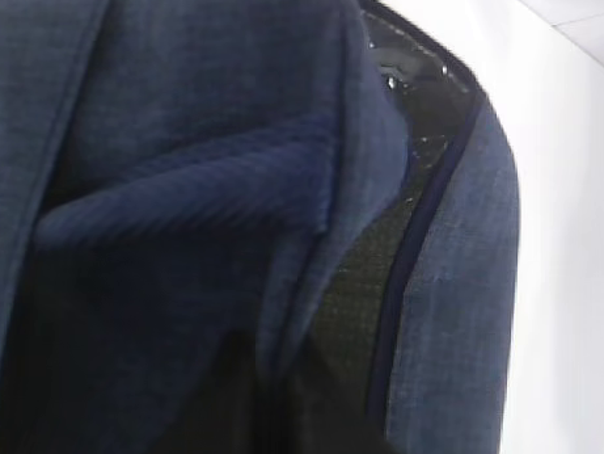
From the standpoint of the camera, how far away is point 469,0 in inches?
18.53

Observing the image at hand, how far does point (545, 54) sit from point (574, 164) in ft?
0.321

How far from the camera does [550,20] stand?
53.4 cm

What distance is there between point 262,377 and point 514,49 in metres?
0.467

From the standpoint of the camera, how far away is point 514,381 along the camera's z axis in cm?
51.2

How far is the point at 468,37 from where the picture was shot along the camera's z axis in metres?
0.470

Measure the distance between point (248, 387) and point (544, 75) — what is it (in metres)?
0.506

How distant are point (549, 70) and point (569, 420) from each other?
0.291 meters

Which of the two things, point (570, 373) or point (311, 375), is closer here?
point (311, 375)

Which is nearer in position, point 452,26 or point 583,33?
point 452,26

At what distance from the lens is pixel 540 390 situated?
1.761 feet

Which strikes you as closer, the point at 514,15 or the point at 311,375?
the point at 311,375

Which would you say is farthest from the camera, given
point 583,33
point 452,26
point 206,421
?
point 583,33

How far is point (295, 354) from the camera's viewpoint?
0.105 m

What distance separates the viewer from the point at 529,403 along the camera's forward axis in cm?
52.7

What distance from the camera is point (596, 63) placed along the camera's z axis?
59.1cm

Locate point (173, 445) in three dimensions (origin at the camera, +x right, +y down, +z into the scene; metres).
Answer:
(-0.016, 0.027, 0.080)

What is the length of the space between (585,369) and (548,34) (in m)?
0.285

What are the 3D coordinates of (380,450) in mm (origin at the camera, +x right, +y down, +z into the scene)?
(9, 27, 81)

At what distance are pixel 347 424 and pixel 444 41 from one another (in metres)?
0.409

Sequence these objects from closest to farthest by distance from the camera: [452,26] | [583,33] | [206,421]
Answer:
[206,421]
[452,26]
[583,33]

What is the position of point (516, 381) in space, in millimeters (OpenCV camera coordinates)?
(164, 118, 515)

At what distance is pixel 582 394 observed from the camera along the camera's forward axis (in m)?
0.580
